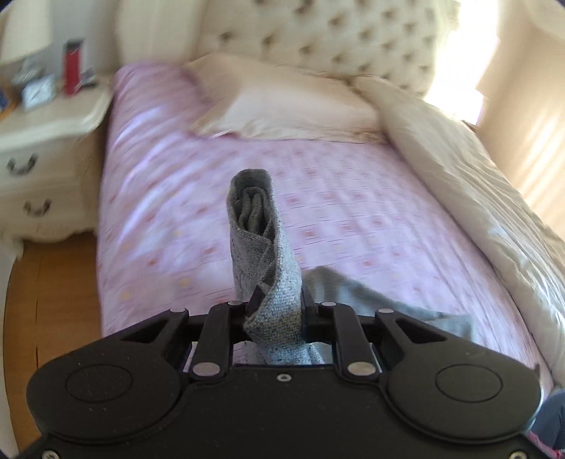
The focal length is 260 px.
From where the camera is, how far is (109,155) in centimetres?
45.2

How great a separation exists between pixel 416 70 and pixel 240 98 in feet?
3.588

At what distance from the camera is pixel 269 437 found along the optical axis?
4.0 centimetres

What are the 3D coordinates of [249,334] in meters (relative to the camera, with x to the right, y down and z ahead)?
(-0.013, 0.040, 0.095)

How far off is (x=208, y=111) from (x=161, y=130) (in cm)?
14.0

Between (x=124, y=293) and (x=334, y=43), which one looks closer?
(x=124, y=293)

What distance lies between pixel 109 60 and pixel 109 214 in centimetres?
71.5

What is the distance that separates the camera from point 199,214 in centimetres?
40.6

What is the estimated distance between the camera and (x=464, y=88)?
1281 millimetres

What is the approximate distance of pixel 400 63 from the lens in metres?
1.027

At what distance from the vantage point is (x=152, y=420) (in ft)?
0.128

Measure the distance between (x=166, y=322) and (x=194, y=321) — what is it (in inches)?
0.44

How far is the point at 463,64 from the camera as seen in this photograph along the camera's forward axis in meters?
1.119

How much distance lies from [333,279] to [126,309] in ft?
0.931

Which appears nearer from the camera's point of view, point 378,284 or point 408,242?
point 378,284

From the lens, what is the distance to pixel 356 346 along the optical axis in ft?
0.228

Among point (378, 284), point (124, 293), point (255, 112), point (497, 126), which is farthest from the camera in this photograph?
point (497, 126)

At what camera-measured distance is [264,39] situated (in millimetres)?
772

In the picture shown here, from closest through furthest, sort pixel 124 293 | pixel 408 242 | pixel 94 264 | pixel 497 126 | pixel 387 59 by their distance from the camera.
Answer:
pixel 124 293 → pixel 408 242 → pixel 94 264 → pixel 387 59 → pixel 497 126

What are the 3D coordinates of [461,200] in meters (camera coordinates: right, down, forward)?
(0.529, -0.088, 0.661)

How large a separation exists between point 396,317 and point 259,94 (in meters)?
0.640

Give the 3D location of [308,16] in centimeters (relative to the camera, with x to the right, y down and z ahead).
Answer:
(8.9, -79.8, 74.4)

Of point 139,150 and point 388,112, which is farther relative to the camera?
point 388,112
